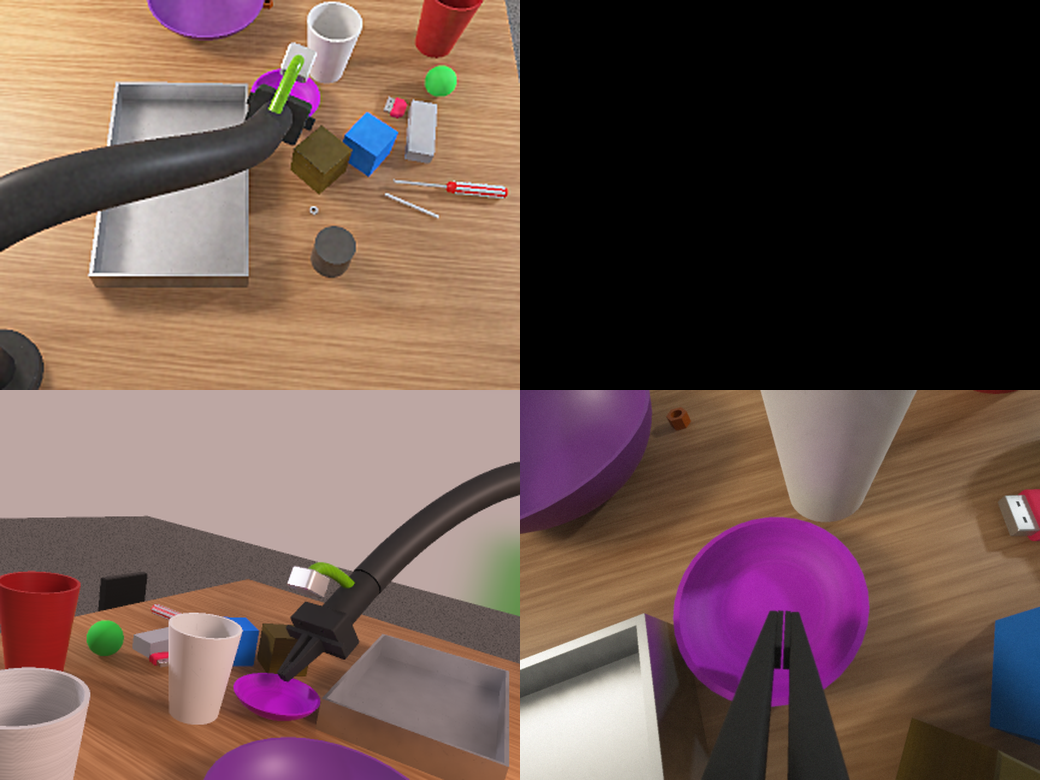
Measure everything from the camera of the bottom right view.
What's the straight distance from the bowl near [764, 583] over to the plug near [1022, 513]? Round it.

~6 in

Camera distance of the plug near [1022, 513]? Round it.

~5 in

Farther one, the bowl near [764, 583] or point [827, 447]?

the bowl near [764, 583]

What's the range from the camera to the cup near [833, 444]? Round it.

~4 in

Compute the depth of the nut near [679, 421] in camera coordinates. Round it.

~8 in

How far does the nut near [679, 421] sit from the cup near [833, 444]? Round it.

~7 in

